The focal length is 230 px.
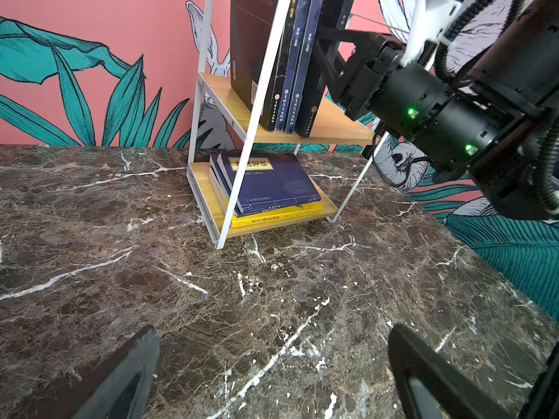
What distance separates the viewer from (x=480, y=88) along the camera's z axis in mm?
197

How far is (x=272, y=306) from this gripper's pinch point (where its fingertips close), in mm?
288

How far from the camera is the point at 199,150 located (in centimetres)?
60.7

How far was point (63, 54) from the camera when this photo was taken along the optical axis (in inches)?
15.26

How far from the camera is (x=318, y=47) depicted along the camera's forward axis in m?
0.258

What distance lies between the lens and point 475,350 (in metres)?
0.442

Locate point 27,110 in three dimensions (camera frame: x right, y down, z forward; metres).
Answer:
(-0.463, -0.169, 0.409)

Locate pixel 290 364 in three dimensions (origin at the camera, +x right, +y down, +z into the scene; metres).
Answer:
(0.013, 0.191, 0.317)

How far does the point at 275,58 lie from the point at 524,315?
2.414 ft

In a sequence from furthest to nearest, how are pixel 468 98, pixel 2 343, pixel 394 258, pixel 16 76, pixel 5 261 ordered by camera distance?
1. pixel 394 258
2. pixel 16 76
3. pixel 5 261
4. pixel 2 343
5. pixel 468 98

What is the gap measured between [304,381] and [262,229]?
0.224 meters

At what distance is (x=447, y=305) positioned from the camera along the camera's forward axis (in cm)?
50.0

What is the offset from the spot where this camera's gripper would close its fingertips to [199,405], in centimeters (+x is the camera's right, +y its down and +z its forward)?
(-8.1, 14.6, 15.7)

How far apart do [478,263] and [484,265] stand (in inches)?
0.65

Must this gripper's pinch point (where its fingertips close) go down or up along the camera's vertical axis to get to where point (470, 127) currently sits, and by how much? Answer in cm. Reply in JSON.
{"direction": "up", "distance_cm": 11.5}

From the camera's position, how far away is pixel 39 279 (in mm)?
288

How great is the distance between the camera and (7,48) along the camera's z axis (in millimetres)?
351

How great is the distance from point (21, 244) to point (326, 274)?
0.467 metres

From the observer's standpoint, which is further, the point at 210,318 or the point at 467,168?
the point at 210,318

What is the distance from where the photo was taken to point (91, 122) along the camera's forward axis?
0.470 meters

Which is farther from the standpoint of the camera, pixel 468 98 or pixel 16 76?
pixel 16 76

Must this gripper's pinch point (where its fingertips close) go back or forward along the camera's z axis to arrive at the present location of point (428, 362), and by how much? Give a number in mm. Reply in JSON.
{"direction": "back", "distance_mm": 20}

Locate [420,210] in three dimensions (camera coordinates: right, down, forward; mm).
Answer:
(451, 0, 772)

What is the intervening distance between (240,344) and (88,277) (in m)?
0.220

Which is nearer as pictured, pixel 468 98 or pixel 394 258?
pixel 468 98

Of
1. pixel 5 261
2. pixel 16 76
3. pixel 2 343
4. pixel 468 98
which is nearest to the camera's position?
pixel 468 98

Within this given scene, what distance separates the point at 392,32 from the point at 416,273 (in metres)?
0.654
